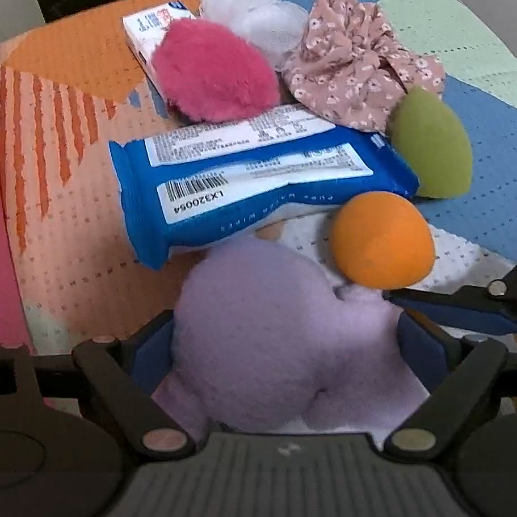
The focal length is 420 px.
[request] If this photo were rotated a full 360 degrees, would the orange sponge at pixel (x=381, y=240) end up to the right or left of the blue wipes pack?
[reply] right
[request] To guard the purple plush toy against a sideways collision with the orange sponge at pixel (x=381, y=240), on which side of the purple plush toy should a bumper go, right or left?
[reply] right
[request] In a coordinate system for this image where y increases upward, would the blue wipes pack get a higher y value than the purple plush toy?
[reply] yes
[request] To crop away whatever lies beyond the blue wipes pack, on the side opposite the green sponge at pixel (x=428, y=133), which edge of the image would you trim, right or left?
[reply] left
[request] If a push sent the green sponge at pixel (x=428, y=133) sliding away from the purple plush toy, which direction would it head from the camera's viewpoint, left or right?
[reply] right
